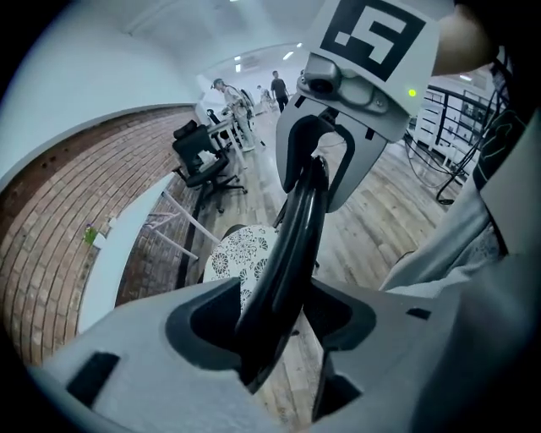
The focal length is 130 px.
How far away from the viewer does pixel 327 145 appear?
1692 mm

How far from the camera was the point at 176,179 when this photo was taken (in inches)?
52.03

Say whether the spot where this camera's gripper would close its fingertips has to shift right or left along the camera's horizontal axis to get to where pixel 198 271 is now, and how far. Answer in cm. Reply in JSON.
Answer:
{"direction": "left", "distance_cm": 67.4}

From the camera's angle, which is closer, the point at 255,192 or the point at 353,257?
the point at 353,257

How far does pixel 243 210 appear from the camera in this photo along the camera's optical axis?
1.366m

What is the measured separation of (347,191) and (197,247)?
1.442 meters

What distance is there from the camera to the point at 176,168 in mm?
1143

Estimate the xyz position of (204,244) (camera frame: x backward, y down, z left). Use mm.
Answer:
(-1220, 298, 675)

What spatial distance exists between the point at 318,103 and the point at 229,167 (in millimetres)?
2411

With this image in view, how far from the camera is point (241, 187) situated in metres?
1.530

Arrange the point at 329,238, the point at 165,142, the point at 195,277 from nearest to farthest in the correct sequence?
the point at 329,238 < the point at 195,277 < the point at 165,142

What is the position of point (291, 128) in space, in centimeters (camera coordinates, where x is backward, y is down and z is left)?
(-11.9, -9.3, -2.3)

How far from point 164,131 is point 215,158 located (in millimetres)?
865

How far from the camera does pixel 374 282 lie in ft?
2.000

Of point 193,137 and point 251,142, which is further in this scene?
point 251,142

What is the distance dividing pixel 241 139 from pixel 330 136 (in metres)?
1.697

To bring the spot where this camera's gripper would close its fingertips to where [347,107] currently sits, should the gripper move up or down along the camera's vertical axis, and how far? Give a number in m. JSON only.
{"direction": "up", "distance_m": 0.143}

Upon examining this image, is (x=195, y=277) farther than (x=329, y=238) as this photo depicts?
Yes

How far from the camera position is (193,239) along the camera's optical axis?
1.305m

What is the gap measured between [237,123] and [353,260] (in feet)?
8.894

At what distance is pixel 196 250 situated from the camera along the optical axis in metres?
1.193

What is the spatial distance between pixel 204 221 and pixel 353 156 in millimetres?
1598

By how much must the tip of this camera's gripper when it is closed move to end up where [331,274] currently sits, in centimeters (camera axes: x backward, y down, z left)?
(-62.2, 32.4, -39.1)

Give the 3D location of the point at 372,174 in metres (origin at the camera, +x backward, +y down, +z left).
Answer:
(-1.121, -0.451, -1.108)

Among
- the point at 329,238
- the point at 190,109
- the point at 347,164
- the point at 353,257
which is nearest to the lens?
the point at 347,164

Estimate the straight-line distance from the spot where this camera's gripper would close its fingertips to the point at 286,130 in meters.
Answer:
0.149

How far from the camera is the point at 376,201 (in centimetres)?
92.7
